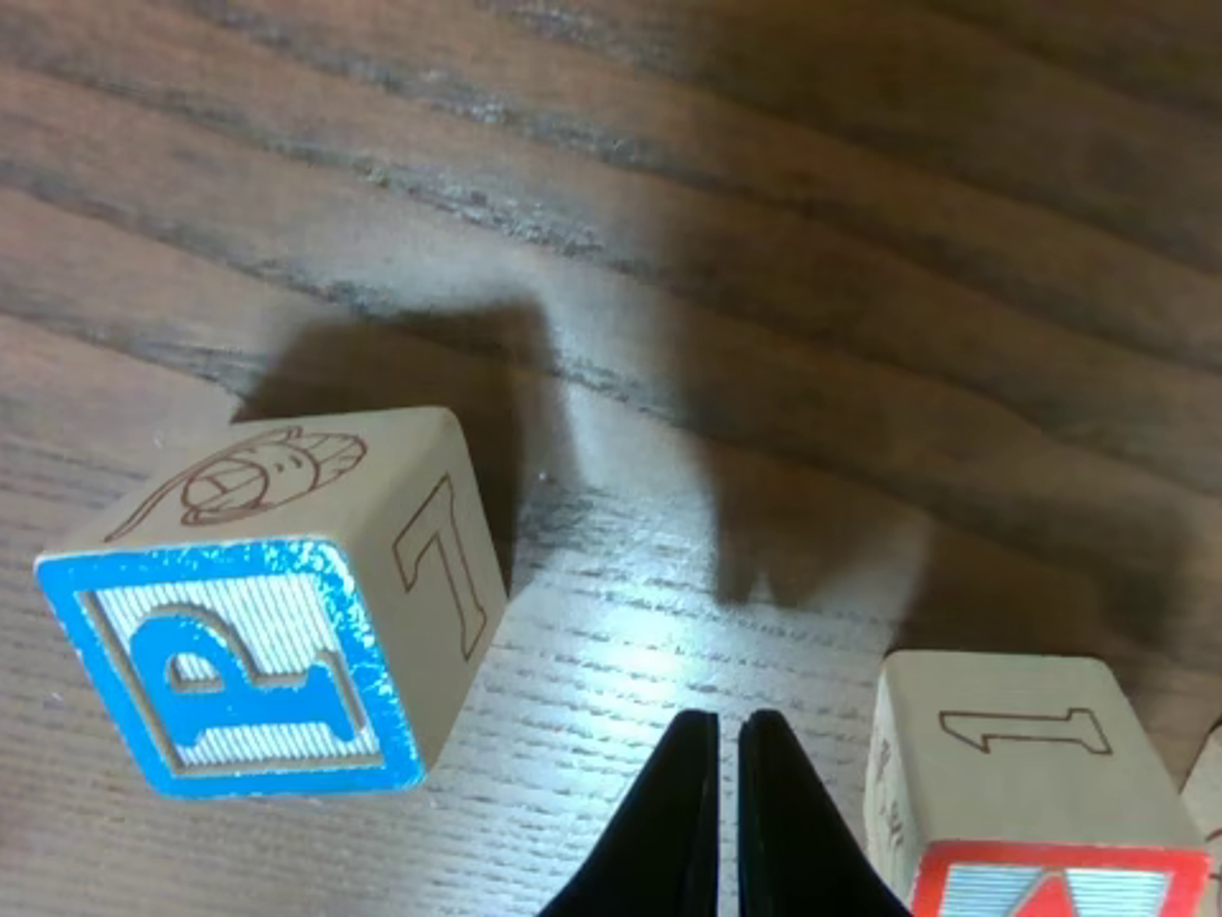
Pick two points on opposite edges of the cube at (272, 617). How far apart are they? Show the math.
True size ≈ 4.0 cm
Edges: (256, 424), (288, 790)
Size in the image = √((288 − 256)² + (790 − 424)²) = 367 px
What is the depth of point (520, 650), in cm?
11.2
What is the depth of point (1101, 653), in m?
0.108
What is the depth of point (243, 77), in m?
0.082
